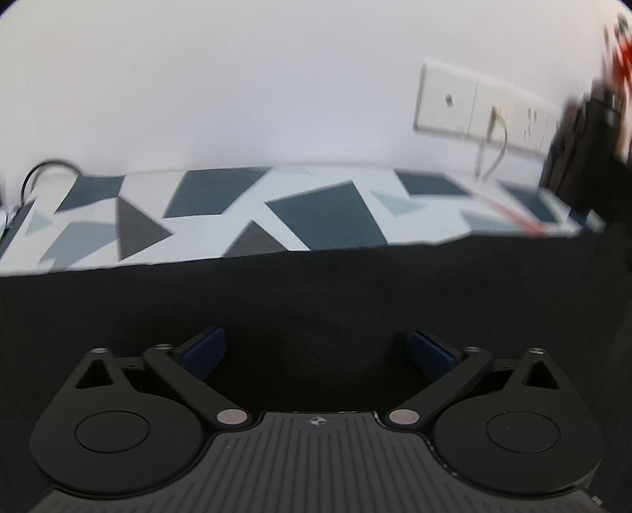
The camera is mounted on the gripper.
What's the range from the camera to the point at (327, 185)? (Unit: mm) No need to be exact.
321 millimetres.
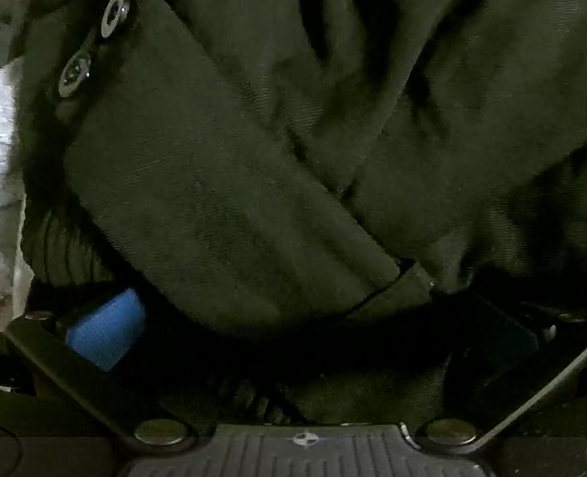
What's the range from the camera to the point at (150, 428)? (Unit: mm) No need to be exact.
66 millimetres.
